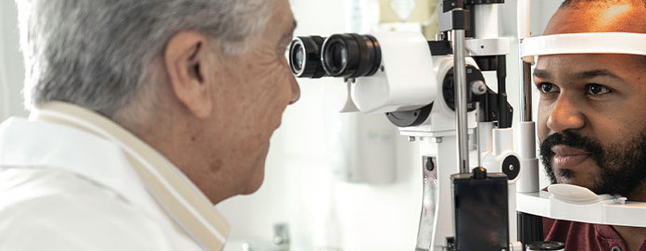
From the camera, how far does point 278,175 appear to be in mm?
3501

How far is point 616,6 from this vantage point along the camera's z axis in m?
1.25

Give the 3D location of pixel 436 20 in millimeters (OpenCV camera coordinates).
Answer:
(327, -302, 2520)

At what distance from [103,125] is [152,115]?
1.9 inches

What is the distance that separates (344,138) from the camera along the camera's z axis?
2972mm

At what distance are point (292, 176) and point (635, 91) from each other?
227 centimetres

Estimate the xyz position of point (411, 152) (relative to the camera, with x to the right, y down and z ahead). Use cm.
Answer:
(29, 9, 281)

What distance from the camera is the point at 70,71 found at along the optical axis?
832 millimetres

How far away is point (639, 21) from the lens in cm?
124

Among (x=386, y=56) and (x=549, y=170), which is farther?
(x=549, y=170)

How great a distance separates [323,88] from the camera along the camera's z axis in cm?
315

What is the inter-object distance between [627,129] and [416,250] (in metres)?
0.40

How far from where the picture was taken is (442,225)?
1.03m

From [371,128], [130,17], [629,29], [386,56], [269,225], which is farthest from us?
[269,225]

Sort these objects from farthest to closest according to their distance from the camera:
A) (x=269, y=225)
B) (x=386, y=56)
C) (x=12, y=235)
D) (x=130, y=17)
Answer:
(x=269, y=225), (x=386, y=56), (x=130, y=17), (x=12, y=235)

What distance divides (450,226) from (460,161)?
9 cm

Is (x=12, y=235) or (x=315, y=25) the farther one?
(x=315, y=25)

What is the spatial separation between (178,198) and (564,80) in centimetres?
66

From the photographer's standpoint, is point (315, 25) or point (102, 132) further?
point (315, 25)

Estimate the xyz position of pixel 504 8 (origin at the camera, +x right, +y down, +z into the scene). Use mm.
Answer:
(494, -318, 2365)

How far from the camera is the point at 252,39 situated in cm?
88

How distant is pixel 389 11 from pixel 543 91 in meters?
1.30

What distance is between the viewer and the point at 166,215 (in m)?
0.83
